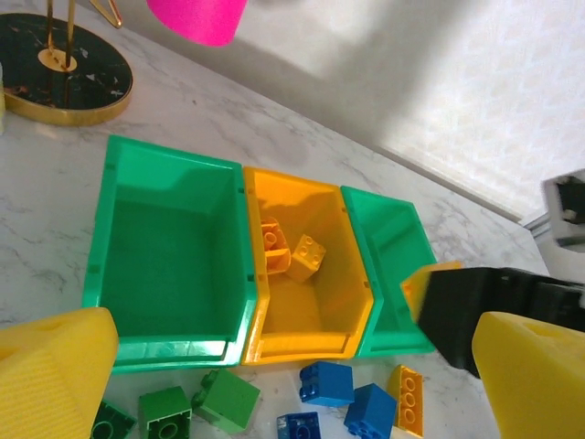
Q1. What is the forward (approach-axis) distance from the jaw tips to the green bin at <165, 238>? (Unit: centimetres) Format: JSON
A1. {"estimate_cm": 22.9}

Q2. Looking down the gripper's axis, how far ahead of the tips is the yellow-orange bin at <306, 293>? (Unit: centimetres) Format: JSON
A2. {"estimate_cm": 24.1}

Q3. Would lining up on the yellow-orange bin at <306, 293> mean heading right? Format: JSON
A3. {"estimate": true}

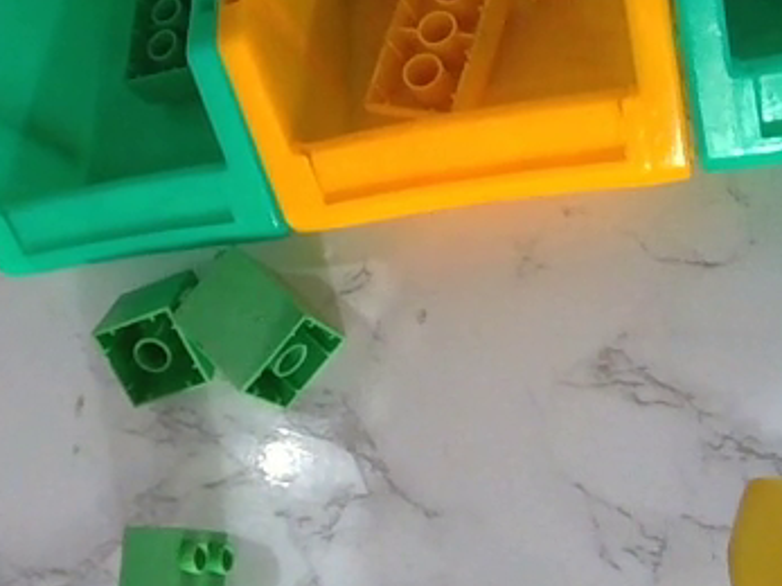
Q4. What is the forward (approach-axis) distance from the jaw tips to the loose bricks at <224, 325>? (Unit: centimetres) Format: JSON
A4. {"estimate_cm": 16.5}

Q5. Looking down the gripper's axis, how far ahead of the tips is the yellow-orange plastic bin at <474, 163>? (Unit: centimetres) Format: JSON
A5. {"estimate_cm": 16.3}

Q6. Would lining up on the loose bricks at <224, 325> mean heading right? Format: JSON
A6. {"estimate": false}

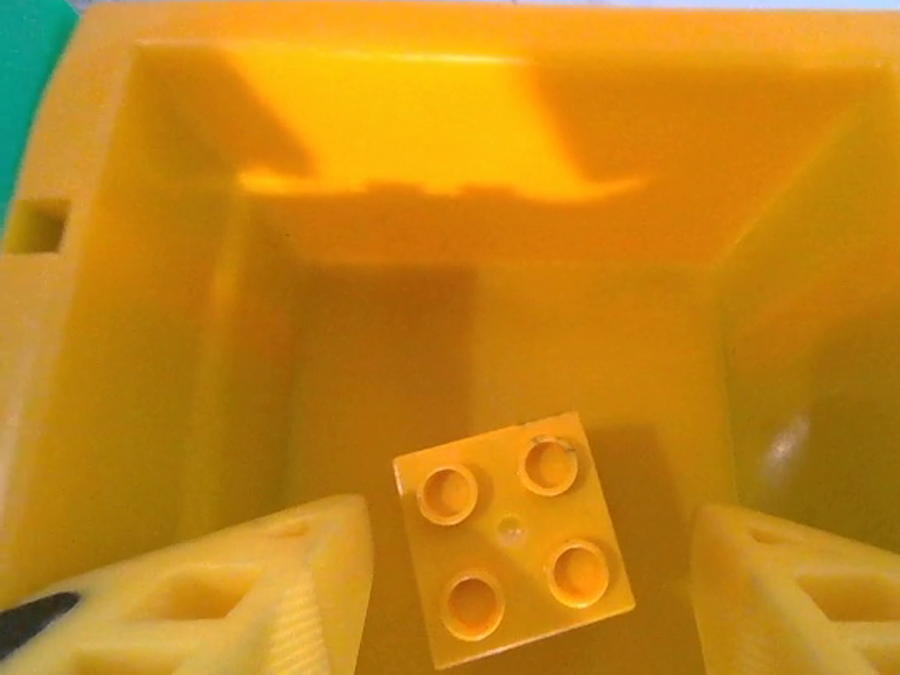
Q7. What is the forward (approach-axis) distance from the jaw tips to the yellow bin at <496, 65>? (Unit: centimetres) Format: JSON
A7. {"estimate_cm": 2.0}

